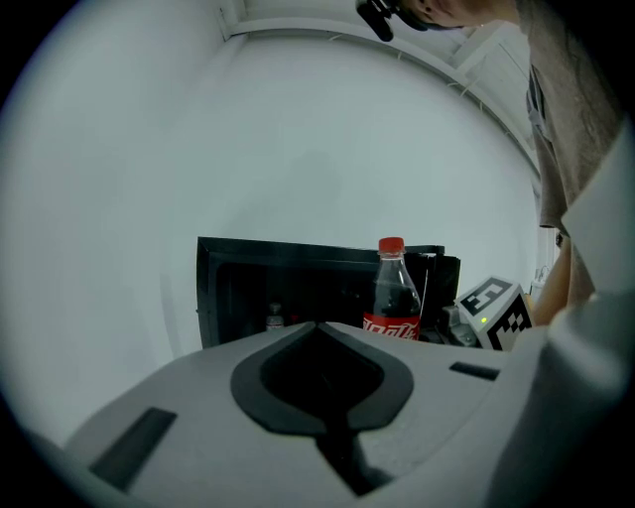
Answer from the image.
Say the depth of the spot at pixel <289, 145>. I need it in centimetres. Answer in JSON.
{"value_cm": 51.0}

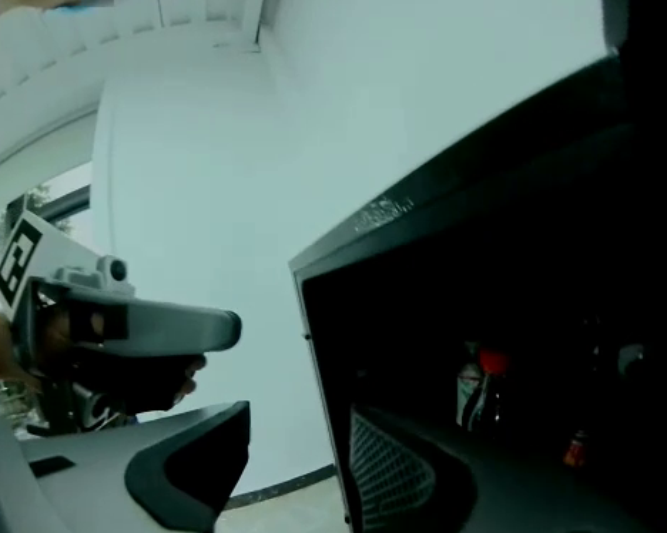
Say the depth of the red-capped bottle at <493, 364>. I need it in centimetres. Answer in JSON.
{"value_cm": 30.4}

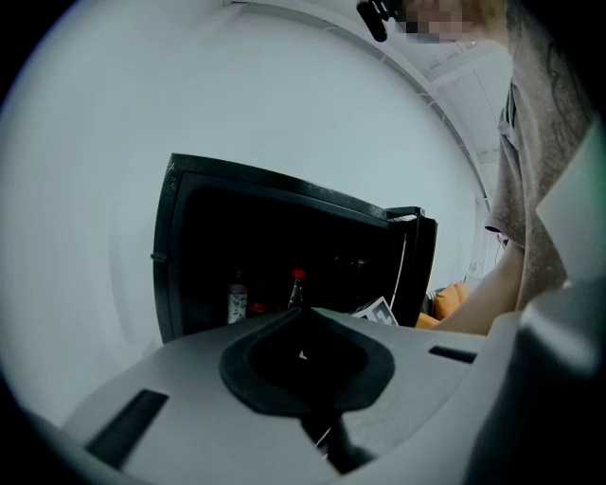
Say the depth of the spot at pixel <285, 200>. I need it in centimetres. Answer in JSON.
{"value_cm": 15.7}

